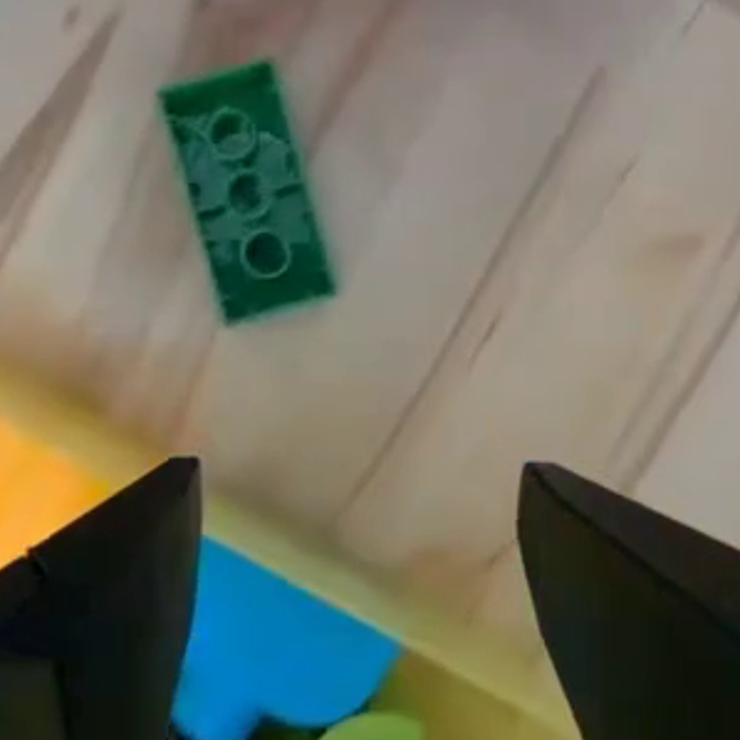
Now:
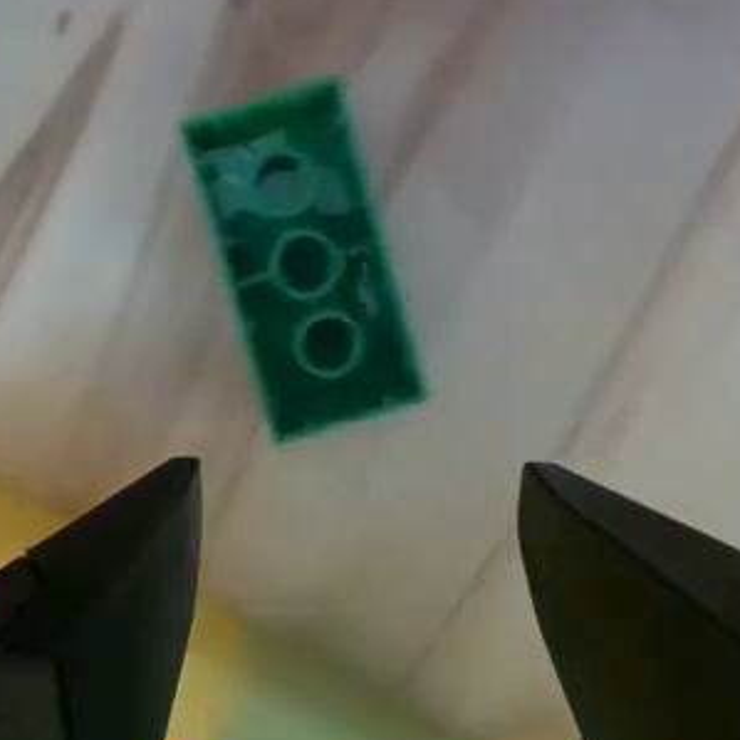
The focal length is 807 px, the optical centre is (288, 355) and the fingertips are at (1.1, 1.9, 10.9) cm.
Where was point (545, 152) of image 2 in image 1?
[431, 117]
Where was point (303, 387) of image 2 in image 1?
[246, 283]
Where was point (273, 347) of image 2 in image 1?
[224, 254]
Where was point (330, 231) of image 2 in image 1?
[266, 171]
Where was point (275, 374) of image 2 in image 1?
[226, 274]
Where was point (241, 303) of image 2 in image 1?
[200, 222]
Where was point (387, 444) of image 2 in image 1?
[311, 328]
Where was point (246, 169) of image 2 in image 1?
[205, 124]
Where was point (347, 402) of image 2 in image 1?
[279, 294]
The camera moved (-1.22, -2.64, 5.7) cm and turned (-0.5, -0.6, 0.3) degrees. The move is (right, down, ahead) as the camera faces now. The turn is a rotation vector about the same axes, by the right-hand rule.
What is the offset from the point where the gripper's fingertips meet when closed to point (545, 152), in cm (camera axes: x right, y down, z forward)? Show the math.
Same point in image 1: (431, 117)
Lens distortion: small
Without the rotation = (431, 117) rotated by (0.5, 0.6, -0.3) degrees = (439, 108)
Shift in x = 439 - 545 = -106 px
Pixels from centre = 439 - 288 = 151 px
Depth = (focal length × move right - pixels from centre × move ahead) / shift = (807 × (-1.22) - 151 × 5.7) / (-106) = (-984.54 - 860.7) / (-106) = -1845.24 / (-106) = 17.4 cm
Right of the camera = (x - centre x) × depth / focal length = (545 - 288) × 17.4 / 807 = 5.5 cm
Down from the camera = (y - centre y) × depth / focal length = (152 - 355) × 17.4 / 807 = -4.4 cm
From the fingertips = (right, down, depth) - fingertips = (5.5, -4.4, 17.4) - (1.1, 1.9, 10.9) = (4.4, -6.3, 6.5) cm
Between the fingers? no
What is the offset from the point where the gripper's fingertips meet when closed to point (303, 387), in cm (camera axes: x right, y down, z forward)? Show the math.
Same point in image 1: (246, 283)
Lens distortion: small
Without the rotation = (246, 283) rotated by (0.5, 0.6, -0.3) degrees = (254, 276)
Shift in y = 276 - 387 = -111 px
Pixels from centre = 276 - 355 = -79 px
Depth = (focal length × move down - pixels from centre × move ahead) / shift = (807 × (-2.64) - (-79) × 5.7) / (-111) = (-2130.48 - (-450.3)) / (-111) = -1680.18 / (-111) = 15.1 cm
Right of the camera = (x - centre x) × depth / focal length = (303 - 288) × 15.1 / 807 = 0.3 cm
Down from the camera = (y - centre y) × depth / focal length = (387 - 355) × 15.1 / 807 = 0.6 cm
From the fingertips = (right, down, depth) - fingertips = (0.3, 0.6, 15.1) - (1.1, 1.9, 10.9) = (-0.8, -1.3, 4.2) cm
Between the fingers? no
